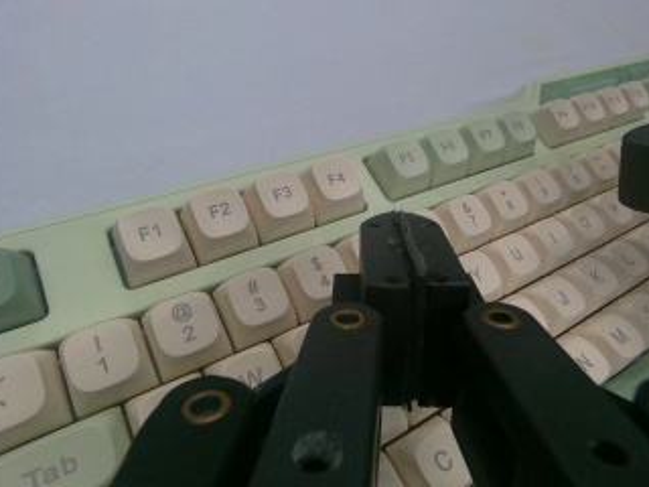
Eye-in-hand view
Depth of point column 282, row 214 from the viewer? Roughly is fine.
0.13 metres
How far apart, point to point, are point column 114, row 370 and point column 201, row 230? Roughly is fine.
0.04 metres
How far is point column 201, row 230 from me, looking through this camera? Roughly is fine.
0.12 metres
Tell me if point column 641, row 193 is nearer to the camera than 0.28 metres. Write 1 for yes and 0 for no.
1
How far from point column 126, row 289 is point column 641, row 193? Roughly is fine.
0.15 metres
Based on this photo, what's the distance between point column 355, row 234 and point column 132, row 289? Roughly is fine.
0.06 metres
How far is point column 355, row 234 from where the picture was taken? Roughly is fine.
0.13 metres
